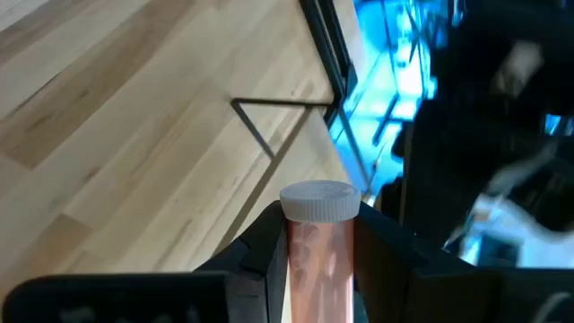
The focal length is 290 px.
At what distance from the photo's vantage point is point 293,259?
0.092m

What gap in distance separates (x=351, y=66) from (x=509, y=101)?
0.547 meters

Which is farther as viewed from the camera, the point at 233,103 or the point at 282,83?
the point at 282,83

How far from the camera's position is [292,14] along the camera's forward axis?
20.02 inches

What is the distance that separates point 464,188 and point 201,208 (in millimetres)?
348

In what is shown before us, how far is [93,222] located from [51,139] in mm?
95

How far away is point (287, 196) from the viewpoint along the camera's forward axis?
3.64 inches

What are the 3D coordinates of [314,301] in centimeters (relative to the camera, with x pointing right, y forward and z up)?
(0.7, 9.1, -4.3)

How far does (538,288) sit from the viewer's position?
36 mm

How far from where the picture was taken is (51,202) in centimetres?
27.6

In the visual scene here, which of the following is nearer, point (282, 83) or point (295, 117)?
point (282, 83)

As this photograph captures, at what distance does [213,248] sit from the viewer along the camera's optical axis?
455 millimetres

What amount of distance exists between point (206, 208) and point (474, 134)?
362 mm

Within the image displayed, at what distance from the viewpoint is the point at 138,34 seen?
1.027ft

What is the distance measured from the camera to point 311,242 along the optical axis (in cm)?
8.8

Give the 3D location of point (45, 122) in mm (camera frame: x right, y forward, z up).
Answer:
(-226, 262, 36)

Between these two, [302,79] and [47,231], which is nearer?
[47,231]
